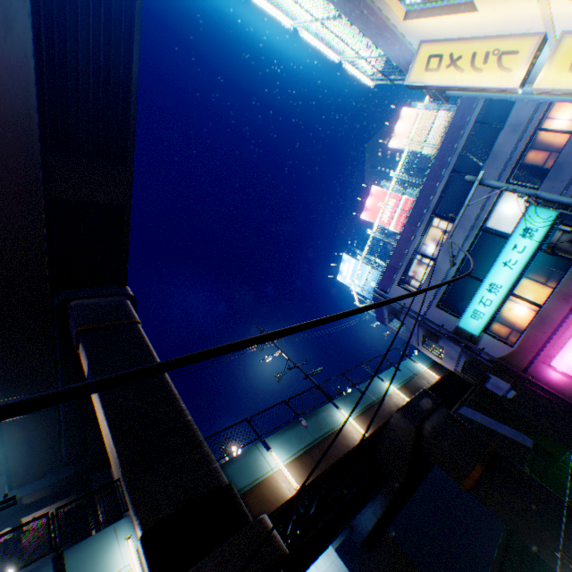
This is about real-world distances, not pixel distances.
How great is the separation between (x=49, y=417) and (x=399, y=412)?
2286 cm

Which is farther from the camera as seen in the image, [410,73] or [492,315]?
[492,315]

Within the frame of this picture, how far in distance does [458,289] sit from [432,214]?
17.0 feet

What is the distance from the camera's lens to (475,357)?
17.4m

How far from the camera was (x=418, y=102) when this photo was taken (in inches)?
834

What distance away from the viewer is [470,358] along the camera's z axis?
17.9 m

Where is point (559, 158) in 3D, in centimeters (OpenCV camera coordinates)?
(1370, -637, 1430)

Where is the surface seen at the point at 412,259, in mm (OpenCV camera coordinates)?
(9141, -1906, 20672)

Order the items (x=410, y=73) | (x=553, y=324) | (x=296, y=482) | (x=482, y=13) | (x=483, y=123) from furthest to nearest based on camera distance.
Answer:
(x=483, y=123)
(x=553, y=324)
(x=296, y=482)
(x=410, y=73)
(x=482, y=13)

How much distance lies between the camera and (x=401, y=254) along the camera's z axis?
2061 centimetres

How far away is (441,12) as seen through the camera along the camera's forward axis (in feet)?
19.0

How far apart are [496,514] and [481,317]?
32.2 ft

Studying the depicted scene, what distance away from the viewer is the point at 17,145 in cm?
1247

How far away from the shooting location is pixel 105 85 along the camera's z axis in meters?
14.7

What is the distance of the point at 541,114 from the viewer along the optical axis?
14.7m

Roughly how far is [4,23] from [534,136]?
24.5 meters

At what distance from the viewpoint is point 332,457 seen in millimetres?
13414

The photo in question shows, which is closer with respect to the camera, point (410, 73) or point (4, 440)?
point (410, 73)

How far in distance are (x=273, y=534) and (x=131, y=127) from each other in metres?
20.0

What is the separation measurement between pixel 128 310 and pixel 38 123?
10194mm

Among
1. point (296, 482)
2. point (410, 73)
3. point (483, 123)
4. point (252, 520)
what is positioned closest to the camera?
point (410, 73)

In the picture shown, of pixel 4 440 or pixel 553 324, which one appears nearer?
pixel 553 324

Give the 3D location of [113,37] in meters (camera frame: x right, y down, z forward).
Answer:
(-8.42, -12.13, 13.99)
